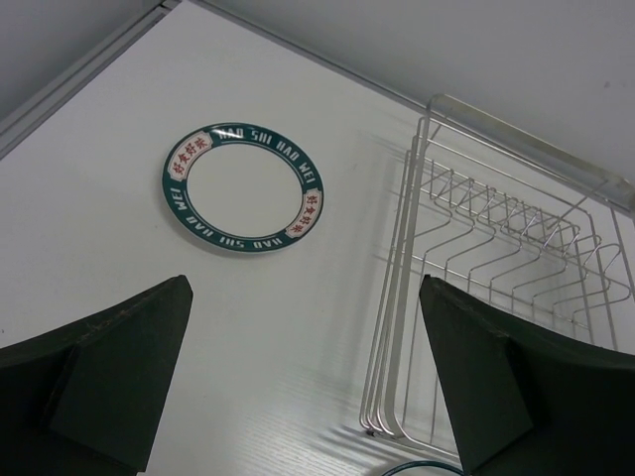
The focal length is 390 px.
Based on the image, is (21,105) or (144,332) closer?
(144,332)

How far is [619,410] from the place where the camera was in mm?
52

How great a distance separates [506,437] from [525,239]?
0.538 metres

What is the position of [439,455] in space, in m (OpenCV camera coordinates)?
(0.111, 0.204, 0.363)

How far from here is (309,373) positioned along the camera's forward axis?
369 millimetres

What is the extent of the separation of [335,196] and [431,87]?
0.325m

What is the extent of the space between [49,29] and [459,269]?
61.3cm

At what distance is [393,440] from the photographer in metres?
0.353

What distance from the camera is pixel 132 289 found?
35.9 centimetres

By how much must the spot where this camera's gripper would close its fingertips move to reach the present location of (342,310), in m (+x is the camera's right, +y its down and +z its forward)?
(0.030, 0.058, 0.263)

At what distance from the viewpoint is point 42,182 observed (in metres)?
0.385

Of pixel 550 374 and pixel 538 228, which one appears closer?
pixel 550 374

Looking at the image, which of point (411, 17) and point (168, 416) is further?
point (411, 17)

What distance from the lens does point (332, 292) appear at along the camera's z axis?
0.420m

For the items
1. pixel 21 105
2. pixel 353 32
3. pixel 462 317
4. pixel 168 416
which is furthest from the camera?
pixel 353 32

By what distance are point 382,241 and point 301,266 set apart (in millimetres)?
112

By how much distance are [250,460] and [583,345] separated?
30.8 centimetres

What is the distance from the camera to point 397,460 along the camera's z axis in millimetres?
352

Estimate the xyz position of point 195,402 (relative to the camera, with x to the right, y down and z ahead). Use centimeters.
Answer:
(-10.6, 13.9, 32.8)

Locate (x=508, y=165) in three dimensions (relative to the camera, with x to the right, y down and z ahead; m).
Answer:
(0.307, -0.120, 0.633)

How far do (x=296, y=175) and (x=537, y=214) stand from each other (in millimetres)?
381

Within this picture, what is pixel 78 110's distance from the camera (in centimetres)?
44.0

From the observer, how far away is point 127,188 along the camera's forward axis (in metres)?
0.409

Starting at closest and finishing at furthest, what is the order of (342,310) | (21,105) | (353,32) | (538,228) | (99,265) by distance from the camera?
(99,265)
(342,310)
(21,105)
(538,228)
(353,32)

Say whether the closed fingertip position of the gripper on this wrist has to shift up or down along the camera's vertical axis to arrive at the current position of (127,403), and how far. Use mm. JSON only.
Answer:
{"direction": "down", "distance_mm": 25}

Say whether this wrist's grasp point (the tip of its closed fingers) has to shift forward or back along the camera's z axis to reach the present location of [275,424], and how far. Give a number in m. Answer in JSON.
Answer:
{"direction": "forward", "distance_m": 0.188}

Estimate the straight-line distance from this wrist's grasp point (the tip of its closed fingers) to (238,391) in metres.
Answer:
0.235
